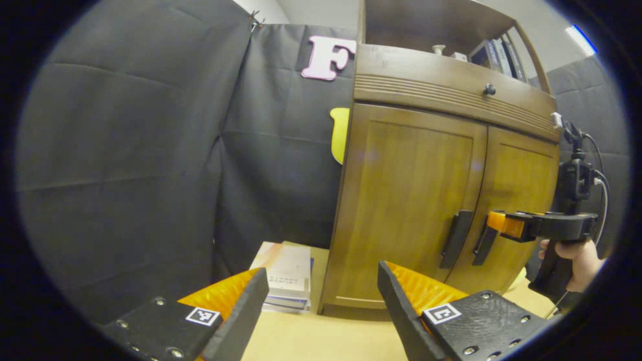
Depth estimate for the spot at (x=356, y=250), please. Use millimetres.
343 mm

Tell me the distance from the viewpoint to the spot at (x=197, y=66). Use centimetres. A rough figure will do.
55 cm

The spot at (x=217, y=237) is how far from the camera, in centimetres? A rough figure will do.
85 cm

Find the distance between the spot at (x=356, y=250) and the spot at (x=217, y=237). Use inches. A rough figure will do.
30 in

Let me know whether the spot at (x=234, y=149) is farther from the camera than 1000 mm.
Nope

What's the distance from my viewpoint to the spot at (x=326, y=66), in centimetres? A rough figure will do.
78 cm

